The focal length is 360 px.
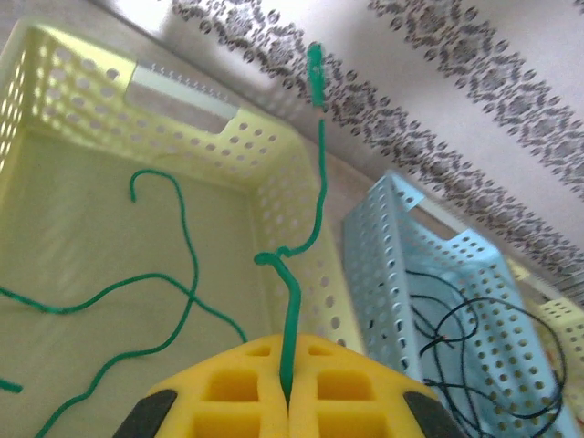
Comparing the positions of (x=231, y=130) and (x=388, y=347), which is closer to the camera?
(x=388, y=347)

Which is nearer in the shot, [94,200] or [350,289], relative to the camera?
[94,200]

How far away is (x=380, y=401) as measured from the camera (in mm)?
60

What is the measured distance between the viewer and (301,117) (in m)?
0.499

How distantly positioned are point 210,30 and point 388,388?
17.86 inches

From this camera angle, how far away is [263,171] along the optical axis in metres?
0.335

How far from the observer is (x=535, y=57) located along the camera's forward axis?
43.0 centimetres

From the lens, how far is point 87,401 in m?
0.189

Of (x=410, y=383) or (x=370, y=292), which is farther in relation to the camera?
(x=370, y=292)

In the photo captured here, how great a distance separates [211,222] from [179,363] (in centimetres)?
12.1

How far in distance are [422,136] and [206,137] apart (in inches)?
13.61

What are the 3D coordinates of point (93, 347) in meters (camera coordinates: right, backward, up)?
(-0.111, -0.205, -0.072)

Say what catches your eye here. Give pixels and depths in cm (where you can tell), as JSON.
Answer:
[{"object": "green cable", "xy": [292, 318]}, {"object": "yellow basket", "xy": [283, 196], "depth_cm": 31.5}]

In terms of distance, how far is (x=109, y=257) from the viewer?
240mm

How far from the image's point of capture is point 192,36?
1.401 feet

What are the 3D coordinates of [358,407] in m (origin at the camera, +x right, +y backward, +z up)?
(0.012, -0.059, -0.031)

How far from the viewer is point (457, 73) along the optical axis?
0.449 m

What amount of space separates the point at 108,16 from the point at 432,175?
19.09 inches
